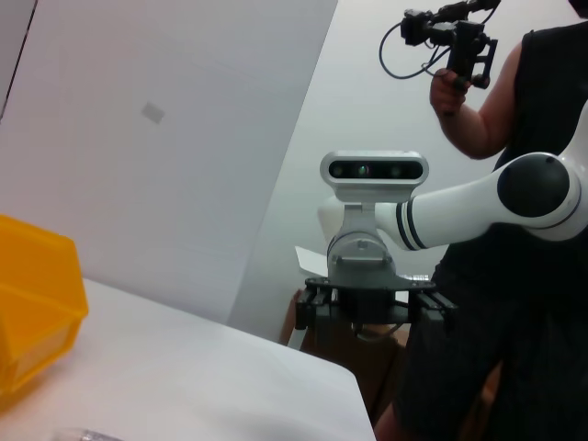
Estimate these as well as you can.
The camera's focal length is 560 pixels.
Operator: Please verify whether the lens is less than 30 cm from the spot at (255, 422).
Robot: nope
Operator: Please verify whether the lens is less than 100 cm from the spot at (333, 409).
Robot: yep
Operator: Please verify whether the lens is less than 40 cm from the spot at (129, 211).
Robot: nope
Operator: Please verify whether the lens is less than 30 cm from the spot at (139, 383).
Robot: nope
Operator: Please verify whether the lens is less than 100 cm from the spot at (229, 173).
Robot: yep
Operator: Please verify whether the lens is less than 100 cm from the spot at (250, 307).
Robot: nope
